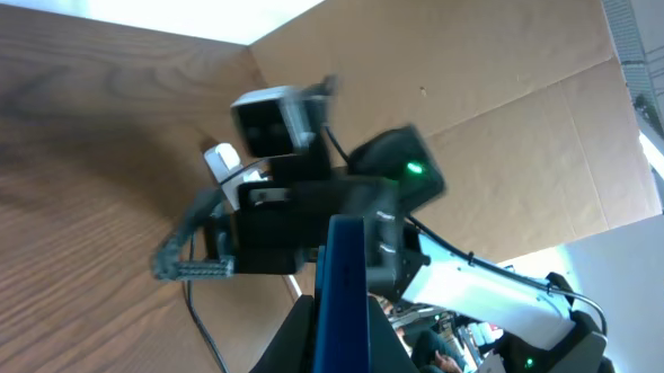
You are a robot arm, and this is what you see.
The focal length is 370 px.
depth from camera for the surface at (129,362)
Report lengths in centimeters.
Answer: About 34.4 cm.
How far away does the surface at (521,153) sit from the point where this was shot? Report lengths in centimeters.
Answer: About 87.9 cm.
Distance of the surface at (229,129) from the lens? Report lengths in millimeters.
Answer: About 704 mm.
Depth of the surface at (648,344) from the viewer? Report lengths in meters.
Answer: About 3.244 m.
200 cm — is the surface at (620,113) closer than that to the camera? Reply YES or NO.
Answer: YES.
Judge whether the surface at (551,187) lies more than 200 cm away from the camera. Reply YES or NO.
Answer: NO.
